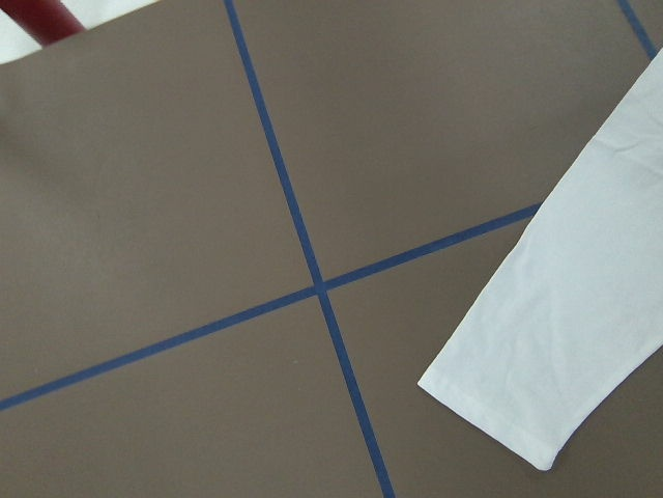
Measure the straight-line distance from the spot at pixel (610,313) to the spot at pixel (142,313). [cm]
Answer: Approximately 46.0 centimeters.
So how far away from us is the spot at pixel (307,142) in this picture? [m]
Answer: Approximately 0.525 meters.
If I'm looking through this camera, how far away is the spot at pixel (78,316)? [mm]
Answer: Approximately 513 millimeters.
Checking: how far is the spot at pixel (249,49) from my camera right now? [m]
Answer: Approximately 0.560 meters.
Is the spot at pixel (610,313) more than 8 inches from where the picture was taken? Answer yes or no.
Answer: Yes.
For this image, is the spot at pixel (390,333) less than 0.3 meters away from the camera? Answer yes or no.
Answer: No.
